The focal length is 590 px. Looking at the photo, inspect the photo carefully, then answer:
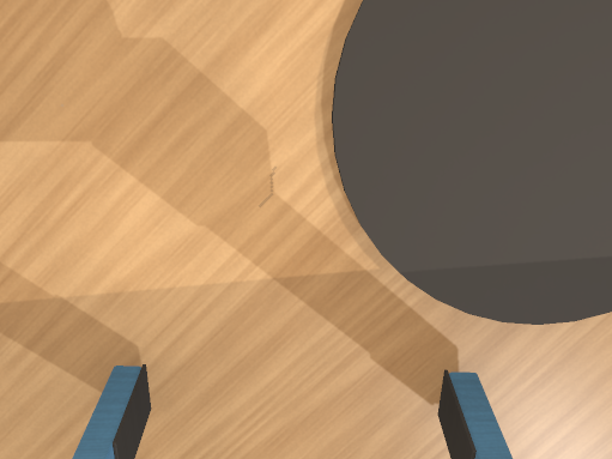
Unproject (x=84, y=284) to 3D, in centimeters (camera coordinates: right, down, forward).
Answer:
(-5.5, 1.4, 14.7)

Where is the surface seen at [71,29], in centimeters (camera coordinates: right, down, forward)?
(-5.4, -4.6, 13.5)

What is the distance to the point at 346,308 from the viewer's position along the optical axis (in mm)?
150

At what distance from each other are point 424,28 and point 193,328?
0.090m

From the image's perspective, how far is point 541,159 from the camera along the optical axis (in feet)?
0.458

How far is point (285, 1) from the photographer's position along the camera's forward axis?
0.135 metres

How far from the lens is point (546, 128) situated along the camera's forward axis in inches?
5.44

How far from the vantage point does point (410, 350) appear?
15.3 cm

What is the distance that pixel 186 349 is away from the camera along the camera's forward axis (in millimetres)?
151

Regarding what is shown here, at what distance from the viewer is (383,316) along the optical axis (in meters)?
0.151

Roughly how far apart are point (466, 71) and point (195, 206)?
7.0 cm

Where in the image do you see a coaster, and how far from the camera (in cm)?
[513, 128], 13.8 cm

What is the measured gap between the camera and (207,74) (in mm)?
137

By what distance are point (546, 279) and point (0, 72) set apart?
138mm

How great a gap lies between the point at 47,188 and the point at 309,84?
0.222 feet
